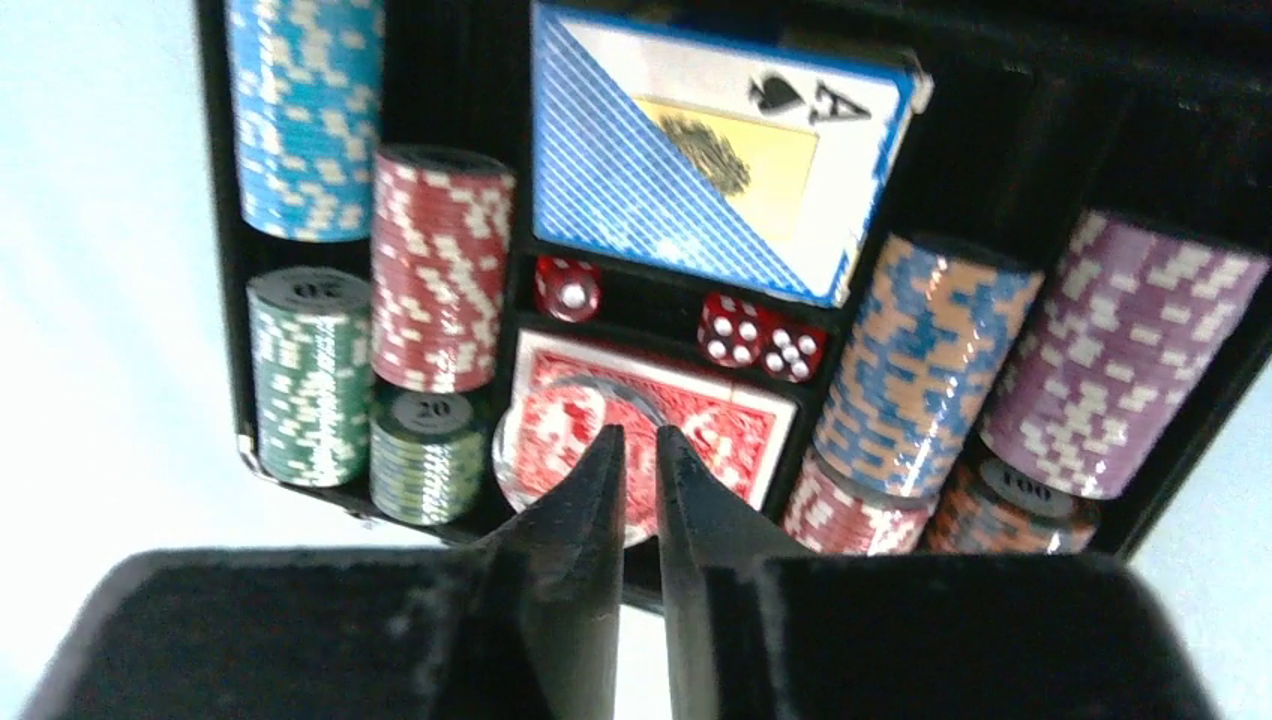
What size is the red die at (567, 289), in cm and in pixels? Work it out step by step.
True size ≈ 2.0 cm
Opposite edges: (536, 286), (600, 294)
Apparent size = √((600 − 536)² + (294 − 286)²) = 64 px
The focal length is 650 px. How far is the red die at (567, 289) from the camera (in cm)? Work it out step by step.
Distance = focal length × true size / apparent size = 650 × 2.0 / 64 = 20.3 cm
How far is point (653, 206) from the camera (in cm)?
17.6
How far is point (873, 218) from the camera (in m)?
0.170
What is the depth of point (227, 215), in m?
0.201
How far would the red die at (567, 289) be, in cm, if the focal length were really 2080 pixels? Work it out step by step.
Distance = focal length × true size / apparent size = 2080 × 2.0 / 64 = 65.0 cm
